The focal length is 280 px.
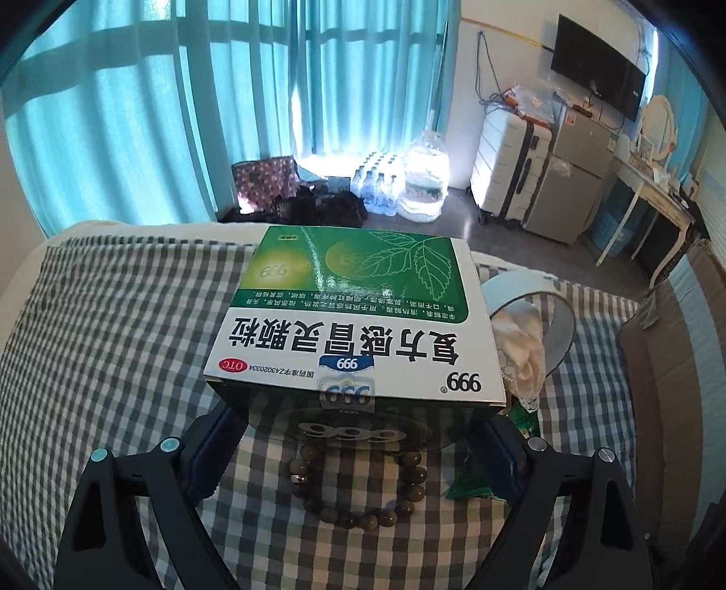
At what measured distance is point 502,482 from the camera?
0.063 m

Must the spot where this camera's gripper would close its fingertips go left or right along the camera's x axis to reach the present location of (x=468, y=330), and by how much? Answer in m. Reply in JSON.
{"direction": "right", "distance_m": 0.035}

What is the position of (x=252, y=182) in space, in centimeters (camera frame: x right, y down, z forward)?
(-50.9, -65.9, 125.2)

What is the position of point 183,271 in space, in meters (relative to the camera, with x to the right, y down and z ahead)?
(-0.165, -0.040, 0.236)

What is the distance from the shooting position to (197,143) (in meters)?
0.787

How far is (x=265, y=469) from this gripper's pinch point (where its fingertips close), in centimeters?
8.7

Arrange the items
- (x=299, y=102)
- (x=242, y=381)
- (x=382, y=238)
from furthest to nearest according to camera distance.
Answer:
1. (x=299, y=102)
2. (x=382, y=238)
3. (x=242, y=381)

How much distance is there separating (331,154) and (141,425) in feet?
6.346

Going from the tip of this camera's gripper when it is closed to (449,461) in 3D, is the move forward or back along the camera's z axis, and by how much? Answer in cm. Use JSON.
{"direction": "forward", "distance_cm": 2.6}

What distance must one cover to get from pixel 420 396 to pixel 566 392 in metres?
0.200

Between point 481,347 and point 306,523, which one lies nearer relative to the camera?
point 481,347

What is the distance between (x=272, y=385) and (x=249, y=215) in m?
1.356

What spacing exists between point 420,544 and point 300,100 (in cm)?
197.9

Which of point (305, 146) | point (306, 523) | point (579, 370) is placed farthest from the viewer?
point (305, 146)

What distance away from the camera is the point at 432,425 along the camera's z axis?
8.2 cm

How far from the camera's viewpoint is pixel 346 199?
1.304m

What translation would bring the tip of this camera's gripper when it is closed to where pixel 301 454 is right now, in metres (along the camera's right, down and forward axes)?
(-0.031, 0.054, 0.026)

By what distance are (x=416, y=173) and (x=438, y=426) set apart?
1.307 metres

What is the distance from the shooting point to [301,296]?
0.281 feet

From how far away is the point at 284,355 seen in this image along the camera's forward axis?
0.073 m

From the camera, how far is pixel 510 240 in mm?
1317

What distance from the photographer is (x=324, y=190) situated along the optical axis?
1375mm

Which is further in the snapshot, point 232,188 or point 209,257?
point 232,188

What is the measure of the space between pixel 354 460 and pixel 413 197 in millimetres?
1301

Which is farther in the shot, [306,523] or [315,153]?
[315,153]

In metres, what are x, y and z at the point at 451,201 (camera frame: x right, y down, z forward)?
(0.596, -0.664, 1.514)

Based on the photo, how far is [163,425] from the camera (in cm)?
16.0
